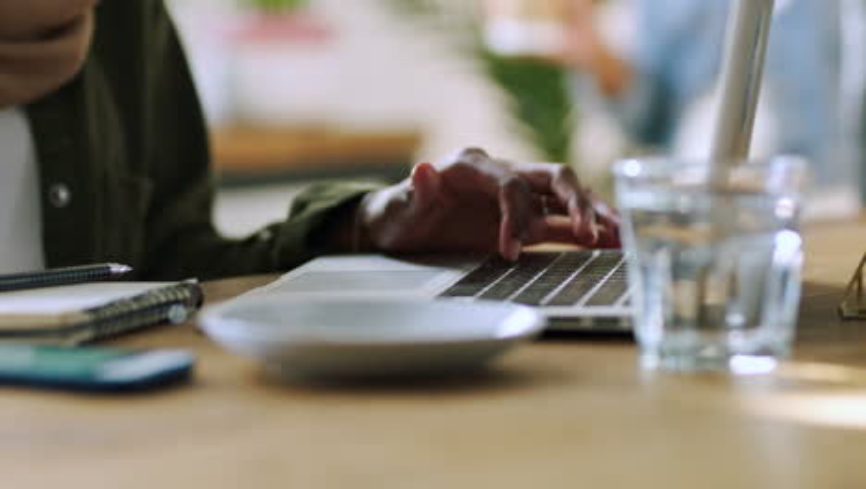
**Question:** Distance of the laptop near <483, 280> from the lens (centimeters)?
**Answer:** 113.6 centimeters.

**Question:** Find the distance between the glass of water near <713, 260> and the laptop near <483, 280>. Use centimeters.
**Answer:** 23.9 centimeters.

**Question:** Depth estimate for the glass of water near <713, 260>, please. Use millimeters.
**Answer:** 918 millimeters.

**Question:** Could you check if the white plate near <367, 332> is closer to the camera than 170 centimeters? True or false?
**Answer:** True.

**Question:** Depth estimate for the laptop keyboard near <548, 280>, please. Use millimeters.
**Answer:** 1117 millimeters.

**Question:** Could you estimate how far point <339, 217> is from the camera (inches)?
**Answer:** 52.5 inches.

